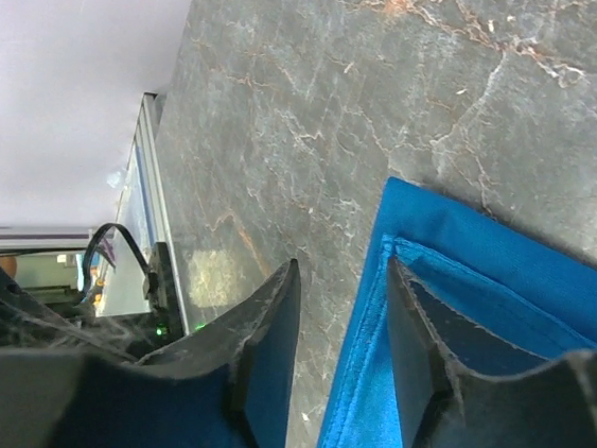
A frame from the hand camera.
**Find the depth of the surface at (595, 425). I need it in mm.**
31 millimeters

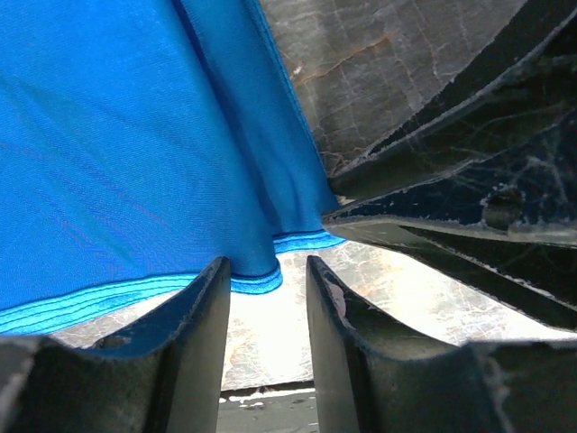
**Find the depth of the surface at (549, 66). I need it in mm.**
72 millimeters

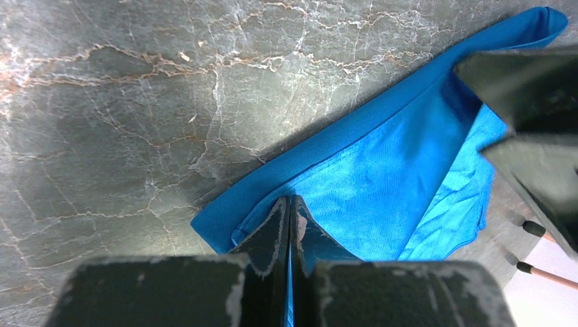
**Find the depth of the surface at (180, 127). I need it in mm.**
107 millimeters

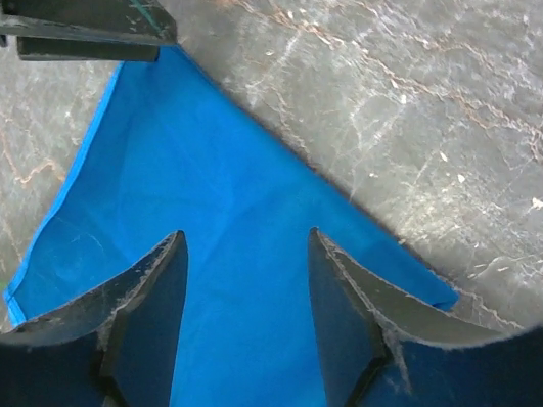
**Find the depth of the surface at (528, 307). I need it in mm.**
152 millimeters

